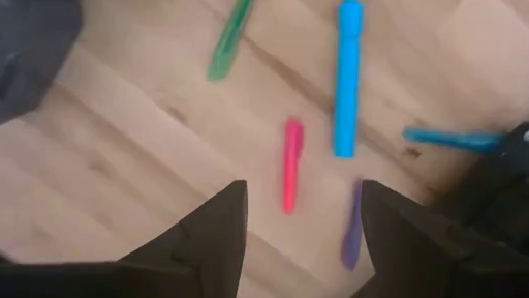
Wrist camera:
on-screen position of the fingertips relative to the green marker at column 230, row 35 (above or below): below
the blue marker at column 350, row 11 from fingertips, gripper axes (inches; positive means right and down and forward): 2, -2, 6
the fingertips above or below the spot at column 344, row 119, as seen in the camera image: below
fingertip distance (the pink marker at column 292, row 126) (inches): 7
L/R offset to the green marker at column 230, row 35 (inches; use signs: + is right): -2
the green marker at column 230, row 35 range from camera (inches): 10
